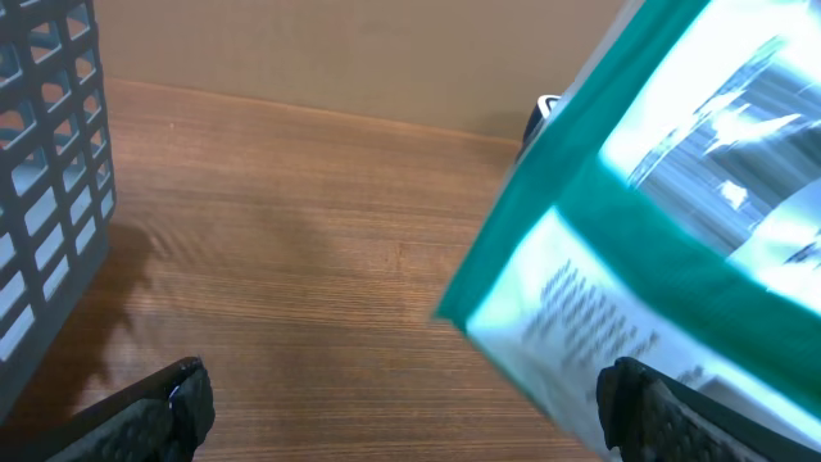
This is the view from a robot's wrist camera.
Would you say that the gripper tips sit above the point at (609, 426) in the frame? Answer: yes
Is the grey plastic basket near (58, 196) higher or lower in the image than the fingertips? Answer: higher
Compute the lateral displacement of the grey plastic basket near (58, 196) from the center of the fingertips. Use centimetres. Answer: 19.6cm to the left
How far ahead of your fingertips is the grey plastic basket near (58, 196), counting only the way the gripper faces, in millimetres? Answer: 143mm
